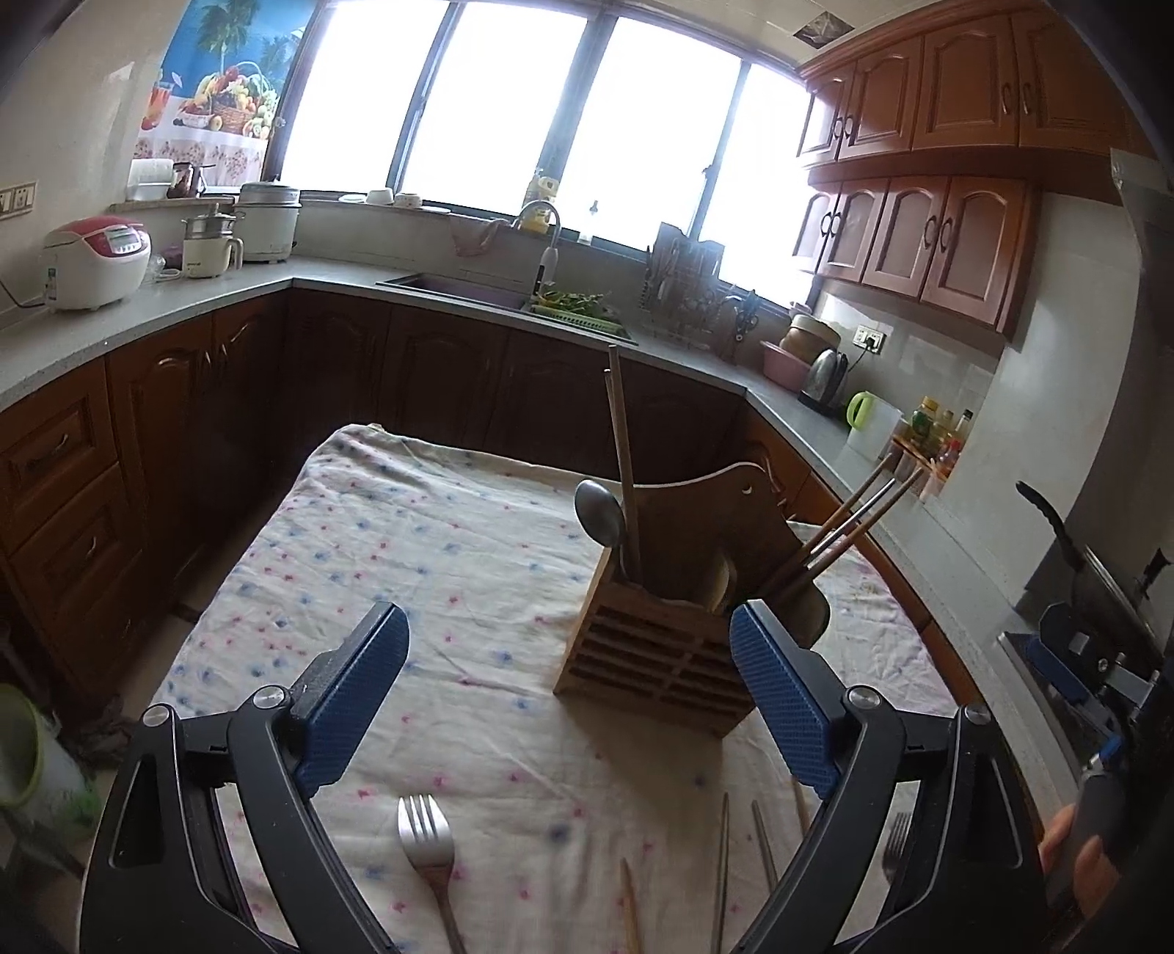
For the dish rack and the metal fork, which is farther from the camera?
Answer: the dish rack
What depth would a depth sensor at the camera report for the metal spoon? Use mm.
Answer: about 220 millimeters
nearer the camera? the wooden utensil holder or the cloth-covered table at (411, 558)
Answer: the wooden utensil holder
Along whichever side is longest, how long is the metal spoon? Use mm.
Answer: about 38 millimeters
